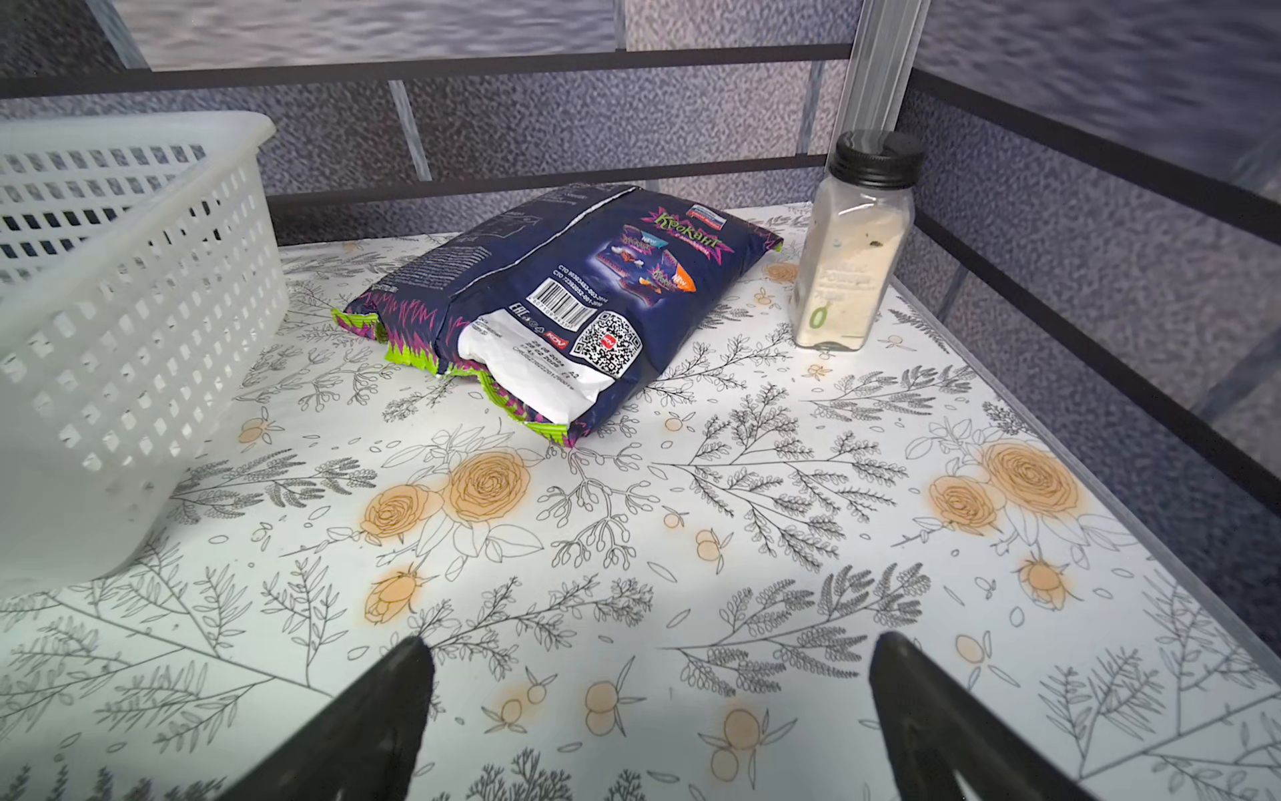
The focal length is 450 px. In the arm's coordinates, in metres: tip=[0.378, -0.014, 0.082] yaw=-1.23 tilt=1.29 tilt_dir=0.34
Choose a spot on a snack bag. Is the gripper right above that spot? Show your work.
Snack bag: at (558, 304)
Spot straight below the gripper: (652, 750)
Offset right in the image: about -0.051 m
Offset up in the image: about 0.183 m
Image right, in the arm's axes = (cos(yaw), sin(yaw)) = (cos(-1.23), sin(-1.23)) = (0.334, -0.942)
Image up, in the arm's axes = (-sin(yaw), cos(yaw)) = (0.942, 0.334)
Move = offset right * image right + offset up * image up = -0.051 * (0.334, -0.942) + 0.183 * (0.942, 0.334) = (0.155, 0.109) m
New position = tip + move = (0.378, -0.014) + (0.155, 0.109) = (0.533, 0.095) m
Length of the move = sqrt(0.155^2 + 0.109^2) = 0.189 m
Lined up (within 0.02 m)? 0.189 >= 0.02, so no
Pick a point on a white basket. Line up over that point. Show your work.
White basket: at (140, 315)
Spot straight below the gripper: (652, 750)
Offset right in the image: about -0.205 m
Offset up in the image: about 0.118 m
Image right, in the arm's axes = (cos(yaw), sin(yaw)) = (cos(-1.23), sin(-1.23)) = (0.334, -0.942)
Image up, in the arm's axes = (-sin(yaw), cos(yaw)) = (0.942, 0.334)
Move = offset right * image right + offset up * image up = -0.205 * (0.334, -0.942) + 0.118 * (0.942, 0.334) = (0.043, 0.233) m
New position = tip + move = (0.378, -0.014) + (0.043, 0.233) = (0.421, 0.219) m
Length of the move = sqrt(0.043^2 + 0.233^2) = 0.237 m
Already lined up (within 0.02 m)? 0.237 >= 0.02, so no
